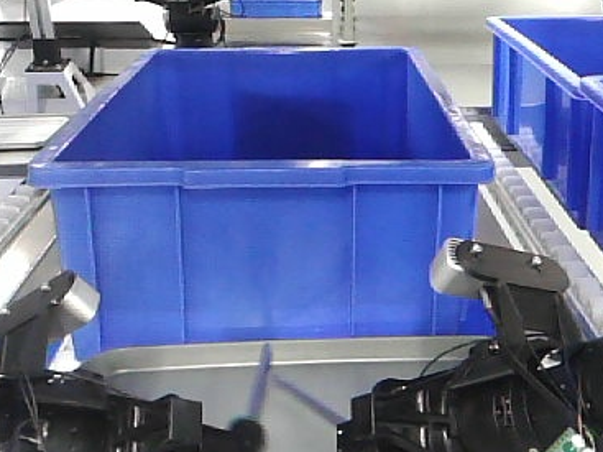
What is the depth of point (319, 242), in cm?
64.2
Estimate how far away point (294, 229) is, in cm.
64.0
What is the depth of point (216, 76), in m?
1.046
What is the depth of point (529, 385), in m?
0.388
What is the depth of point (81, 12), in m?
1.829
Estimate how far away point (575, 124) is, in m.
0.895
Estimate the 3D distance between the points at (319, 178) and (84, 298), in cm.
21.1
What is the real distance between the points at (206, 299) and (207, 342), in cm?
3.5
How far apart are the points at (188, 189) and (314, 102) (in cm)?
46.6
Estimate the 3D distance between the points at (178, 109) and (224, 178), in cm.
48.1
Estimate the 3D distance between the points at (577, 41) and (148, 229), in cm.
87.6
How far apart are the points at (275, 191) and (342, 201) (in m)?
0.054
